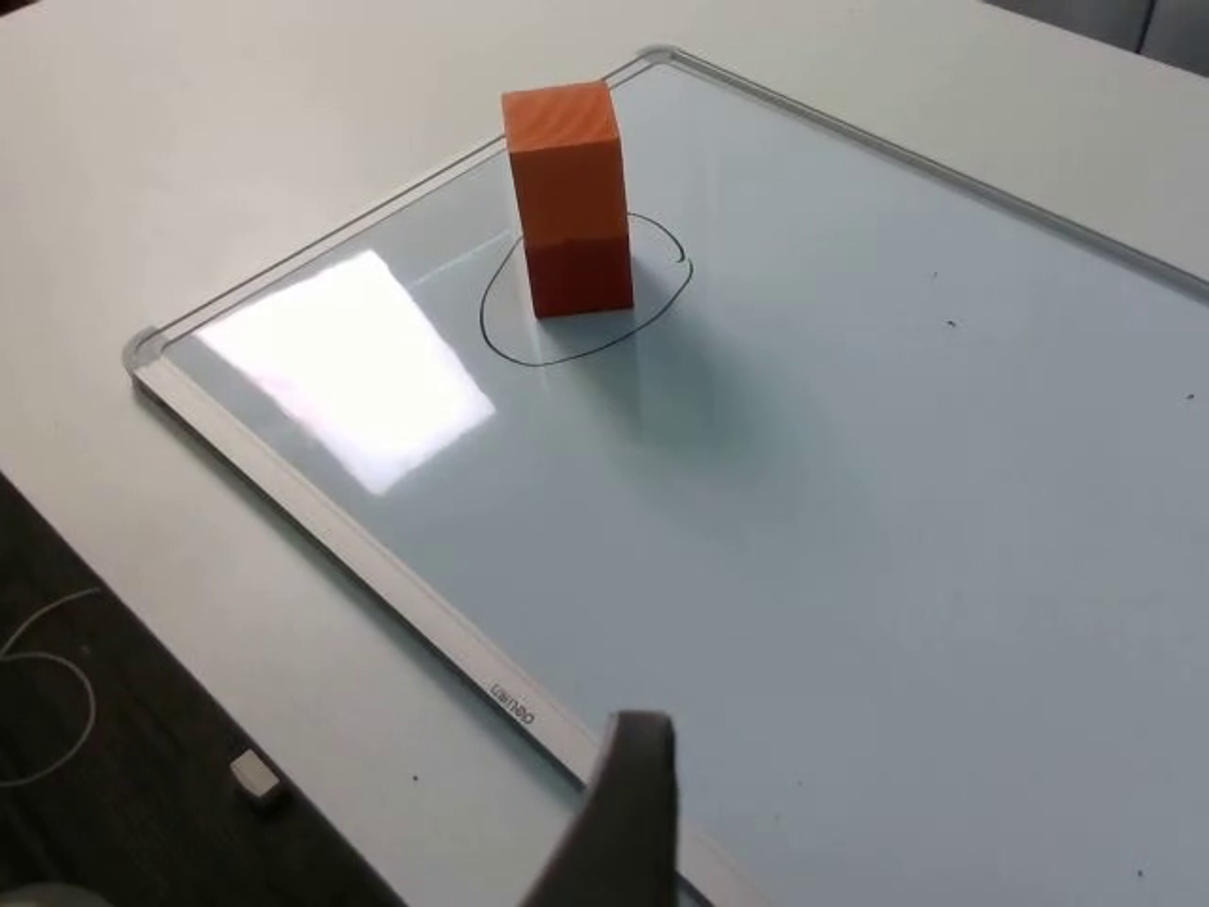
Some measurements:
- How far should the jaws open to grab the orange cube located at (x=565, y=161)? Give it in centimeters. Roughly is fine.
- approx. 5 centimetres
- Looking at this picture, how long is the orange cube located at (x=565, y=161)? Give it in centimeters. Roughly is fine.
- approx. 11 centimetres
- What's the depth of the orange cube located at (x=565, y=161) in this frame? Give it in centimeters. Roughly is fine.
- approx. 50 centimetres
